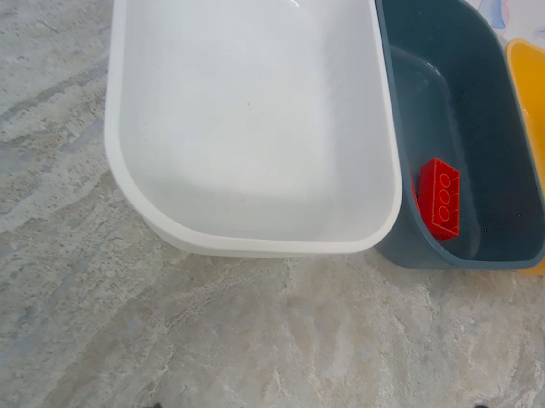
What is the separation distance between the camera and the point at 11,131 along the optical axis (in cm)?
20.0

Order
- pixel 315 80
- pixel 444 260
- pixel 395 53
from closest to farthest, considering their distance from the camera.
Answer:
pixel 444 260 → pixel 315 80 → pixel 395 53

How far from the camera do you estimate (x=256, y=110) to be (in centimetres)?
25.7

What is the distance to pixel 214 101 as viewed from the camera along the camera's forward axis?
0.247m

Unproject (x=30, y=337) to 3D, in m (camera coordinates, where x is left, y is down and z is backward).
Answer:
(0.117, 0.062, -0.170)

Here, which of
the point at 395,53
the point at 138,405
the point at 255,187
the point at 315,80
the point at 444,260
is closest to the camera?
the point at 138,405

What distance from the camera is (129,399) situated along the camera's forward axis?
172mm

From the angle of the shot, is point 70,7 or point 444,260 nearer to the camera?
point 444,260

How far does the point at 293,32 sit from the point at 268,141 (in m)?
0.107

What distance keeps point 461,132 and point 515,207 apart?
10.0 centimetres

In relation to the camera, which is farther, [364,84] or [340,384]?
[364,84]

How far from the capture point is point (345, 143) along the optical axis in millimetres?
255

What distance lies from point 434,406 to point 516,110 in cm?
26.4

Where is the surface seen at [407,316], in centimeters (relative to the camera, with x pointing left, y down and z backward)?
(-11.3, 8.8, -24.7)

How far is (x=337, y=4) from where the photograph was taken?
0.920 feet

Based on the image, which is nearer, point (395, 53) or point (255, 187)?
point (255, 187)

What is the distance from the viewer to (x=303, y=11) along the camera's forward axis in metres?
0.302

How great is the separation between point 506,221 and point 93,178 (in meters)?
0.333

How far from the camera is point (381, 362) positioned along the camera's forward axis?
22.5 cm

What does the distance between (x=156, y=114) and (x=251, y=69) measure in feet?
0.272

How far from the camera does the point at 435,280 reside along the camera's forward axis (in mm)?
270

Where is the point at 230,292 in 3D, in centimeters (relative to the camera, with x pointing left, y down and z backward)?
(2.6, 5.4, -20.7)

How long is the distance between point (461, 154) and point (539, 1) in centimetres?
31.5
